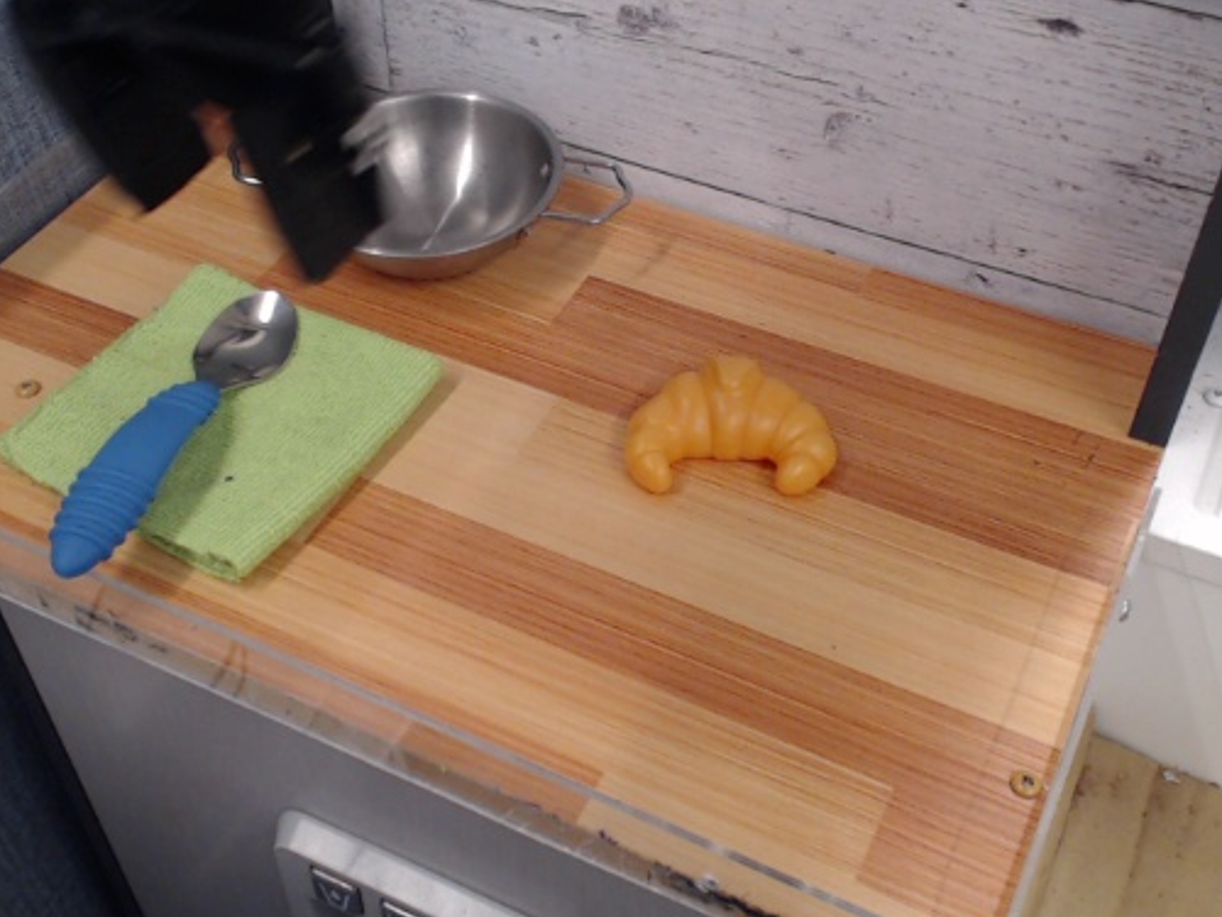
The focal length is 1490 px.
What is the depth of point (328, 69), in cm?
27.7
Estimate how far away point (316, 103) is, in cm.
28.9
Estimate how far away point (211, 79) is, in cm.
30.0
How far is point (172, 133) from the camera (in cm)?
34.9
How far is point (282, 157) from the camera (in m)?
0.288
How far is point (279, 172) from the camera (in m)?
0.291
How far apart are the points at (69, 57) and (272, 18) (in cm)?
6.6
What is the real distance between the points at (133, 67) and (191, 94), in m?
0.018
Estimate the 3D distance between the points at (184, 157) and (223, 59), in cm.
5.8
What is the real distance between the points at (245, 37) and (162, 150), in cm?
8.2
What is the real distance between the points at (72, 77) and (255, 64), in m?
0.048
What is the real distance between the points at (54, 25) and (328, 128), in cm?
7.6
